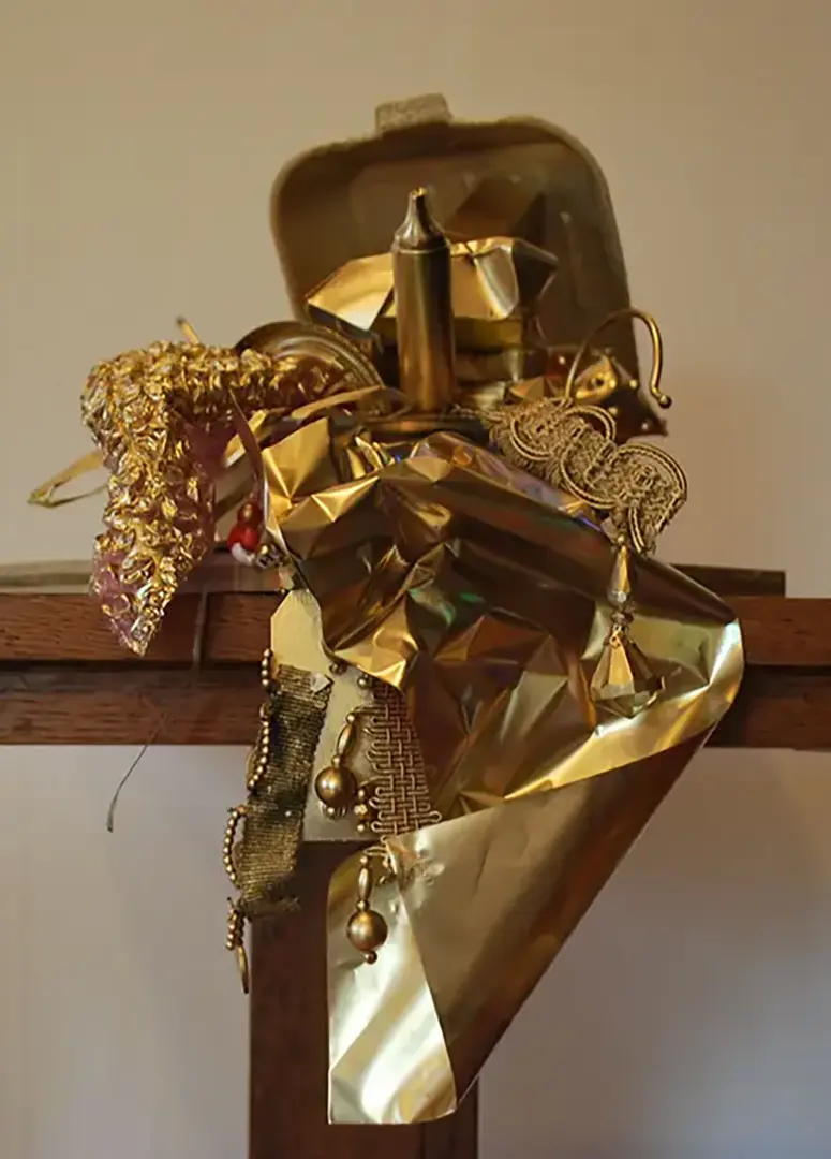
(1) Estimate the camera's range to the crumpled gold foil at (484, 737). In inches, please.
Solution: around 26.6 inches
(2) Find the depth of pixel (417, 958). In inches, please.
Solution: around 26.8 inches
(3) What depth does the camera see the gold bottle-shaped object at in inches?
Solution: around 30.3 inches
